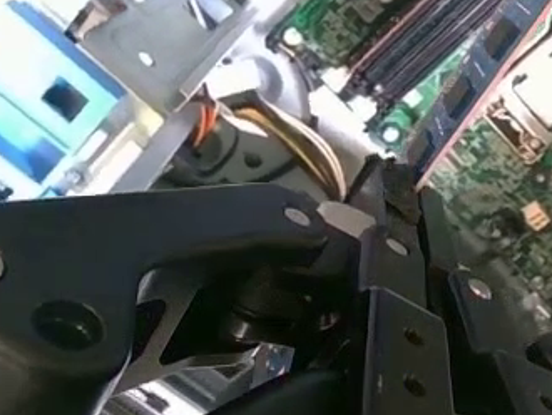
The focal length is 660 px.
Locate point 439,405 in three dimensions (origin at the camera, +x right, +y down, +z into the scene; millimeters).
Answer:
(20, 24, 77)

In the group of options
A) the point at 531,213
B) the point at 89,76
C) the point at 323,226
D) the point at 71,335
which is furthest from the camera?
the point at 531,213

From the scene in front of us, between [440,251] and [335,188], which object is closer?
[440,251]

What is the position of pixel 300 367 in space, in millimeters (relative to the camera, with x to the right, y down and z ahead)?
(4, 27, 110)

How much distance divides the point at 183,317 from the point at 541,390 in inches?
2.16

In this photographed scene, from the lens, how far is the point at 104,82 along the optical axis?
20.5 centimetres

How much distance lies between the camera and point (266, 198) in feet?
0.37

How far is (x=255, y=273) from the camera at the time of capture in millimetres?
106

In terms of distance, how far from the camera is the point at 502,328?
0.358 feet

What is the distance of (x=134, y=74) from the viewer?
0.22 metres

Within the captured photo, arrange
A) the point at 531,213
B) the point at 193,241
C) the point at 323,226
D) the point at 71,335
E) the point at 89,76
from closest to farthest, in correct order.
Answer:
the point at 71,335 → the point at 193,241 → the point at 323,226 → the point at 89,76 → the point at 531,213

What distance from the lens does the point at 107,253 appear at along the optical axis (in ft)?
0.28

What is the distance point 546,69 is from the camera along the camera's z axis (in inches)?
12.72

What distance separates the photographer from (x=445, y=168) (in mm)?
362

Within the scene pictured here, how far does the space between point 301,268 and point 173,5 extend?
0.20m

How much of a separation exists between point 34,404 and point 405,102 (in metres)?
0.31

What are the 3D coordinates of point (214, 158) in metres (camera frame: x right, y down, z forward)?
(-0.034, -0.028, 0.393)

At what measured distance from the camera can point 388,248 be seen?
120 mm

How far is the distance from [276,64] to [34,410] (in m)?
0.31

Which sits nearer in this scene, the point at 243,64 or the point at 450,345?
the point at 450,345

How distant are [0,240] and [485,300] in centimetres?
8.0

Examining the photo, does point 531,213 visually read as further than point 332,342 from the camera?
Yes
